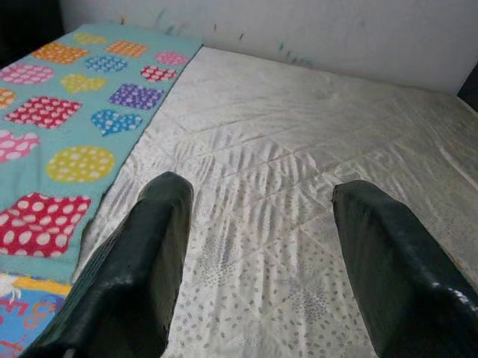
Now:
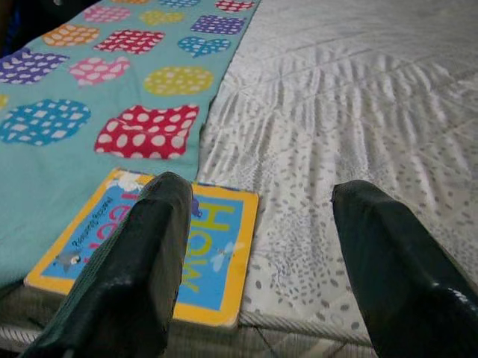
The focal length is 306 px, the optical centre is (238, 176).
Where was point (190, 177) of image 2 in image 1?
[67, 276]
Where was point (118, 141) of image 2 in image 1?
[5, 237]
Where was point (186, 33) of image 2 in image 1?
[103, 105]
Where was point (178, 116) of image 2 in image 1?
[71, 208]
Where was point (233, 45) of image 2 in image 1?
[144, 122]
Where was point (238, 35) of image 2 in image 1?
[152, 111]
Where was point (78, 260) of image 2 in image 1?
out of view
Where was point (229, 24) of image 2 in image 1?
[147, 97]
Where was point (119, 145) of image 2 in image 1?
[5, 241]
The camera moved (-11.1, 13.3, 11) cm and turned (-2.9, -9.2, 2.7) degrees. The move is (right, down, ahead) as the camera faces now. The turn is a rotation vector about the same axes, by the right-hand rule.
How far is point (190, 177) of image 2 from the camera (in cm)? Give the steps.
Same point in image 1: (67, 276)
Lens distortion: small
With the camera's turn undone = (67, 276) rotated by (2.9, 9.2, -2.7) degrees = (133, 259)
Parallax in y = 259 - 177 = 82 px
Pixels from centre = 259 - 176 = 83 px
Depth = (focal length * move down - pixels from centre * move ahead) / parallax = (306 * 13.3 - 83 * 11) / 82 = (4069.8 - 913) / 82 = 3156.8 / 82 = 38.5 cm
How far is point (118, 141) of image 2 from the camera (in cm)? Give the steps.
Same point in image 1: (5, 237)
Lens distortion: small
With the camera's turn undone = (5, 237) rotated by (2.9, 9.2, -2.7) degrees = (79, 225)
Parallax in y = 225 - 141 = 84 px
Pixels from centre = 225 - 176 = 49 px
Depth = (focal length * move down - pixels from centre * move ahead) / parallax = (306 * 13.3 - 49 * 11) / 84 = (4069.8 - 539) / 84 = 3530.8 / 84 = 42.0 cm
